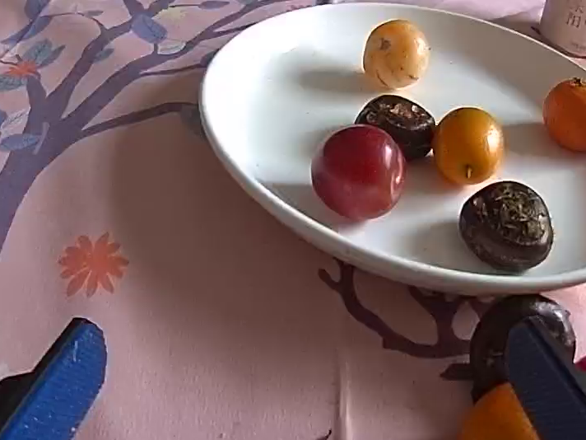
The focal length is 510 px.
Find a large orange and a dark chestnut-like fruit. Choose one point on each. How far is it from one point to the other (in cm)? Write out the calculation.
Large orange: at (579, 113), depth ≈ 25.9 cm
Dark chestnut-like fruit: at (405, 120), depth ≈ 24.7 cm
Gap across the image ≈ 10.8 cm
Depth gap = 25.9 − 24.7 = 1.2 cm
Distance = √(gap across the image² + depth gap²) = √(10.8² + 1.2²) = 10.9 cm
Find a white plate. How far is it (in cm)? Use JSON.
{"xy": [286, 82], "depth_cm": 30.1}
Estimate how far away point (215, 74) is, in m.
0.259
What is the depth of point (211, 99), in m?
0.240
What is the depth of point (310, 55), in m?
0.323
